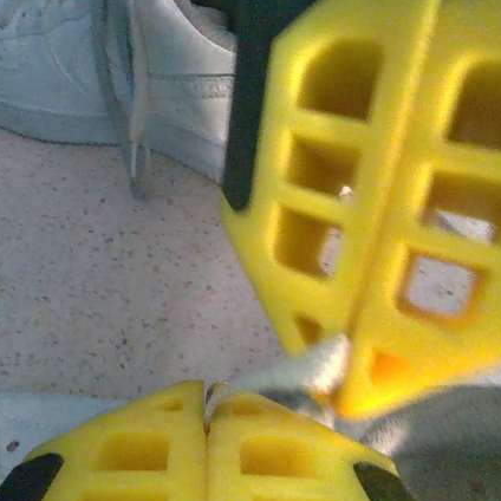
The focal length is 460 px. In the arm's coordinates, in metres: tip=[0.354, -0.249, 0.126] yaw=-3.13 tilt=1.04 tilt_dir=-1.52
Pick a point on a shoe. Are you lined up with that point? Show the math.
Shoe: at (101, 57)
Spot straight below the gripper: (232, 474)
Gap right in the picture ≈ -0.055 m
Gap up in the picture ≈ 0.171 m
Picture right, in the arm's axes = (cos(yaw), sin(yaw)) = (cos(-3.13), sin(-3.13)) = (-1.000, -0.012)
Picture up, in the arm's axes = (-sin(yaw), cos(yaw)) = (0.012, -1.000)
Move = gap right × picture right + gap up × picture up = -0.055 × (-1.000, -0.012) + 0.171 × (0.012, -1.000) = (0.057, -0.170) m
New position = tip + move = (0.354, -0.249) + (0.057, -0.170) = (0.411, -0.419) m
Distance to move = √(0.057² + (-0.170)²) = 0.179 m
Lined up (within 0.02 m)? 0.179 ≥ 0.02, so no
